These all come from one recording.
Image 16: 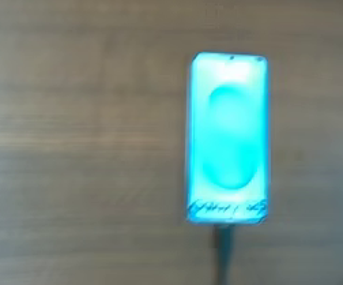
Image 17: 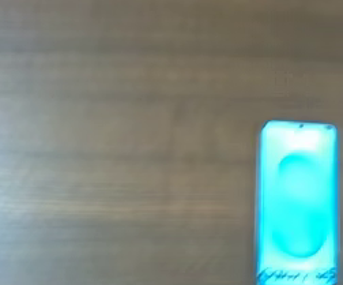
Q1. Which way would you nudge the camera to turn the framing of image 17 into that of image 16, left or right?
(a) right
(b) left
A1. a

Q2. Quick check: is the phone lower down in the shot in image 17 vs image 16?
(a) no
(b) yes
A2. b

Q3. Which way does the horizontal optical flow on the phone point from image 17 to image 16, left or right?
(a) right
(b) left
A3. b

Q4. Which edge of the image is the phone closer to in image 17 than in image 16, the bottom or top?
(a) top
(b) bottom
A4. b

